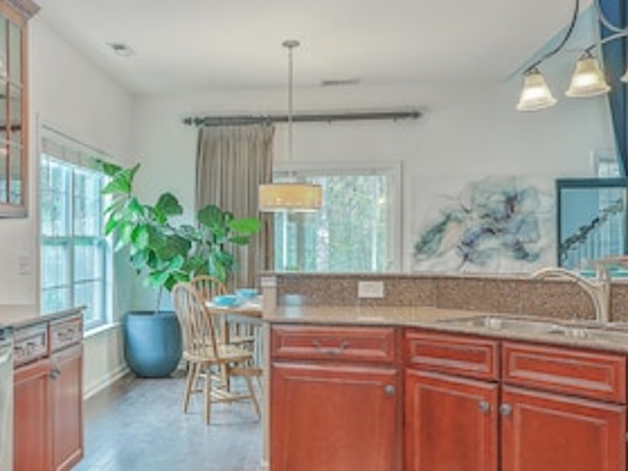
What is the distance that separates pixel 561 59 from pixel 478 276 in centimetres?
397

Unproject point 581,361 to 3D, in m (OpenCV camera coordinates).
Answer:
(0.88, 0.43, 2.40)

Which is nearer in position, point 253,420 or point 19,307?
point 19,307

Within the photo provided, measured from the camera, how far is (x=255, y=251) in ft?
20.9

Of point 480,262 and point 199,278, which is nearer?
point 199,278

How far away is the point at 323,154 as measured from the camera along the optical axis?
663 centimetres

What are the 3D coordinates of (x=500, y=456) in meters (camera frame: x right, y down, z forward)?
(0.67, 0.82, 2.58)

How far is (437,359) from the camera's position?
2.76 meters

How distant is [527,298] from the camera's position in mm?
3234

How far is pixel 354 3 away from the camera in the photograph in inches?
166

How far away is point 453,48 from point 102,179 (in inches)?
123

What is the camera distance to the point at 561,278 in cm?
304

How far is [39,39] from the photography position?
4.15 metres

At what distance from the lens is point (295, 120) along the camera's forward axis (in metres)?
6.60

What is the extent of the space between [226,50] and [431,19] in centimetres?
154

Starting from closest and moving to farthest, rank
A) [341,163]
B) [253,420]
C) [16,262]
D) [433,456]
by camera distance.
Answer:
[433,456]
[16,262]
[253,420]
[341,163]

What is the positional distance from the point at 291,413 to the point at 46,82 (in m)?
2.85

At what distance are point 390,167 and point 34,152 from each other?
358 centimetres

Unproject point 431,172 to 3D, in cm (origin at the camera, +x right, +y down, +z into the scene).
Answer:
(106, -59, 657)

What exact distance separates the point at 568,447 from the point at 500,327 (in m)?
0.56

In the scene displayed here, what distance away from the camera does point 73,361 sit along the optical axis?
10.3ft

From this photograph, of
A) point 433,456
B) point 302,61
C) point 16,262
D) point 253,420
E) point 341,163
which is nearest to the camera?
point 433,456

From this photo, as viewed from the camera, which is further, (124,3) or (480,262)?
(480,262)
